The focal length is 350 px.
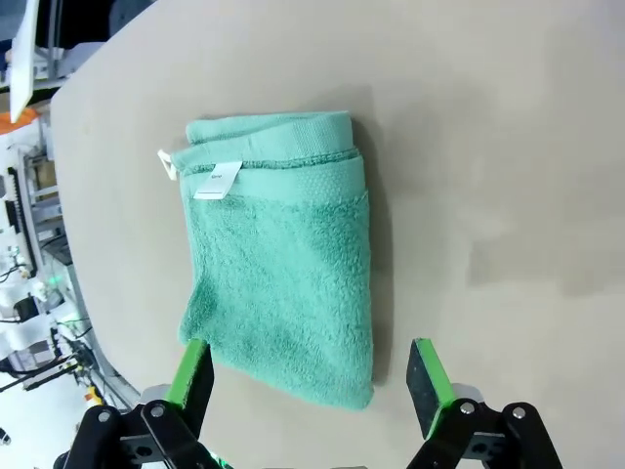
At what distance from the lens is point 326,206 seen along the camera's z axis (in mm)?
176

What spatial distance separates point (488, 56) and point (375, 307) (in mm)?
157

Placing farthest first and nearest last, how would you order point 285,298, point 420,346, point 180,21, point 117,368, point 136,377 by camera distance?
point 117,368
point 136,377
point 180,21
point 285,298
point 420,346

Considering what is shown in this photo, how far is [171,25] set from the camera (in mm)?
261

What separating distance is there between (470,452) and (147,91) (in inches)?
14.60

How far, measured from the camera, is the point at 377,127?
18.3 cm

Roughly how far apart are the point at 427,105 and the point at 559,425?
0.20 metres

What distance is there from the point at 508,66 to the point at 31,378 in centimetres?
224.0

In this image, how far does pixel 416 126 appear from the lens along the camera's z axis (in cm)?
17.0

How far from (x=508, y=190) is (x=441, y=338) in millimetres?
93

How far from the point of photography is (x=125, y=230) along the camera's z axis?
412mm

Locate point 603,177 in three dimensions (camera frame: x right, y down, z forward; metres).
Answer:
(0.131, -0.029, 0.120)

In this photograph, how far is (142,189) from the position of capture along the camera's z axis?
0.35 metres

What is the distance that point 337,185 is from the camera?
172 mm

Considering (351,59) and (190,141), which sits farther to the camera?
(190,141)

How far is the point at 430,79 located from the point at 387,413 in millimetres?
219

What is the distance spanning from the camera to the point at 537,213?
145 millimetres

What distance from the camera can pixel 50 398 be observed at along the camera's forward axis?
229.0 cm

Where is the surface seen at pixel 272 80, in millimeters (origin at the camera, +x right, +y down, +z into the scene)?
(-27, -105, 214)

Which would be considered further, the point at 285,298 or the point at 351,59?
the point at 285,298

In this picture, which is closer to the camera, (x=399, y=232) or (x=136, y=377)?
(x=399, y=232)

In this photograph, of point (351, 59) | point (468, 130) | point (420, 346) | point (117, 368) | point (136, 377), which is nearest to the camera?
point (420, 346)

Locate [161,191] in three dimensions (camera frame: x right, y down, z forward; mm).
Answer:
(-153, -49, 331)
